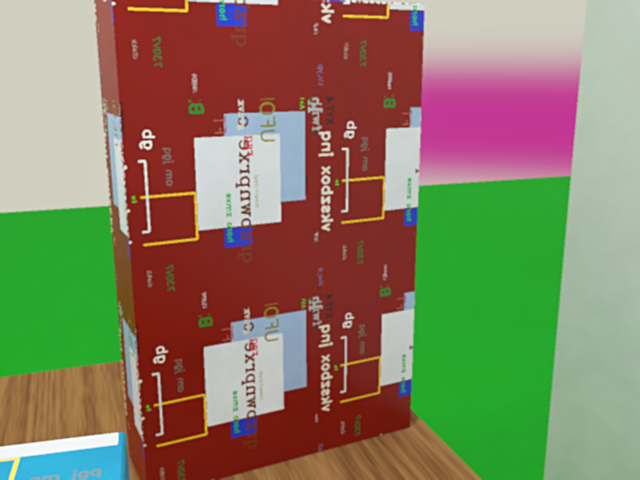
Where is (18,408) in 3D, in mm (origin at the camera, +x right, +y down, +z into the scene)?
(-224, 125, 511)

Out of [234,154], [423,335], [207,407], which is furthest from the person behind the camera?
[423,335]

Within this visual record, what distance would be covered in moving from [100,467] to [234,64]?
0.255 meters

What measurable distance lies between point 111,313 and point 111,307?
0.228 ft

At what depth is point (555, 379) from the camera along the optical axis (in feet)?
2.543

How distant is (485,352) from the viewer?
2268 mm

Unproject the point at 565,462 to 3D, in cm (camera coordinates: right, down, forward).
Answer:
(27.4, 24.9, 77.1)

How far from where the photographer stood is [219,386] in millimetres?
409

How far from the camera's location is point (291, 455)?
44.3cm

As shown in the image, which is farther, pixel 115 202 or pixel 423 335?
pixel 423 335

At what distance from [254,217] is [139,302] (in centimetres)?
7.9

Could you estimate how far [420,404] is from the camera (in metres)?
1.922

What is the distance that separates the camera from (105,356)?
88.12 inches

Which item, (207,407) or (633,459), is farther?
(633,459)

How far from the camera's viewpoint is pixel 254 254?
0.400 m

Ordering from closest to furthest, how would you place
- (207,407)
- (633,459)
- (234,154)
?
1. (234,154)
2. (207,407)
3. (633,459)

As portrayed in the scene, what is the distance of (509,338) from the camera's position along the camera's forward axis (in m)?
2.383

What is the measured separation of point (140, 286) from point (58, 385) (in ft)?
0.738

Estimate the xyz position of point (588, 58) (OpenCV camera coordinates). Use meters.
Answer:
(0.266, -0.180, 0.684)

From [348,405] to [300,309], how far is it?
80mm

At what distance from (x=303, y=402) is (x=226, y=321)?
0.262 ft

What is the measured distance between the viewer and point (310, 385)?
1.436 ft
